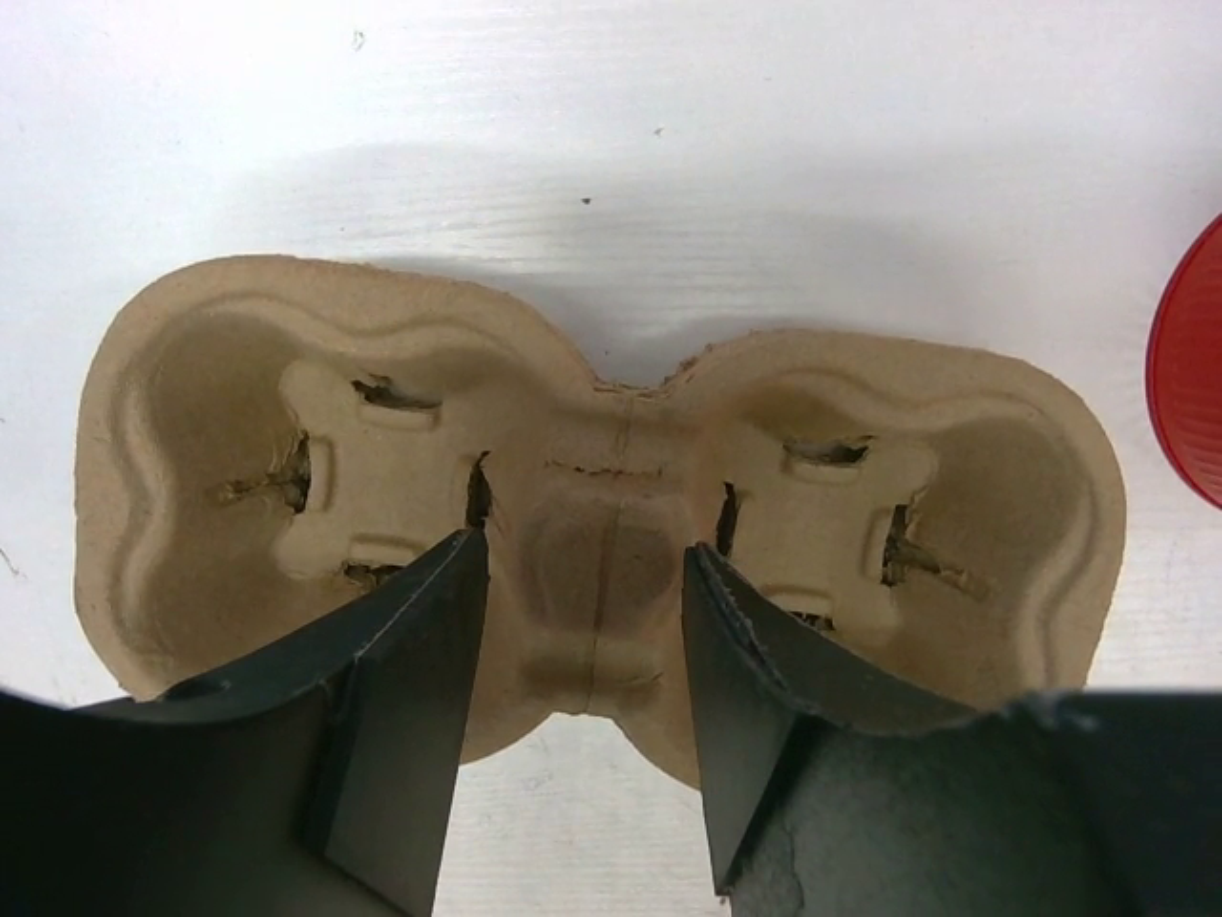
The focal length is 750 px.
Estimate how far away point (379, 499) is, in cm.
18.1
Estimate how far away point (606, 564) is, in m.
0.150
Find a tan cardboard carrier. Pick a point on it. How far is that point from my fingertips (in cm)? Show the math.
Where the fingertips would meet: at (581, 553), depth: about 14.9 cm
Tan cardboard carrier: at (251, 423), depth: about 17.2 cm
Ahead = object depth - fingertip depth = 17.2 - 14.9 = 2.3 cm
Right of the fingertips: about -7.7 cm
Down from the fingertips: about -2.7 cm
Total distance = sqrt(ahead^2 + right^2 + down^2) = sqrt(2.3^2 + (-7.7)^2 + (-2.7)^2) = 8.5 cm
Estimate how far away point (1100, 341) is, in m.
0.210
